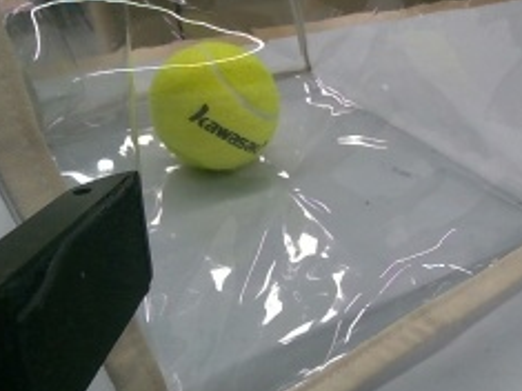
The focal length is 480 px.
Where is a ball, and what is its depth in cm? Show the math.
Position in the image: (216, 107)
Endpoints: (214, 38), (214, 169)
Size in the image = 169 - 38 = 131 px
Physical size ≈ 6.6 cm
Distance from the camera = focal length × physical size / size in the image = 480 × 6.6 / 131 = 24.2 cm
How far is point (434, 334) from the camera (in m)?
0.174
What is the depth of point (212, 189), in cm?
25.1
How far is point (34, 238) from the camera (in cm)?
6.5
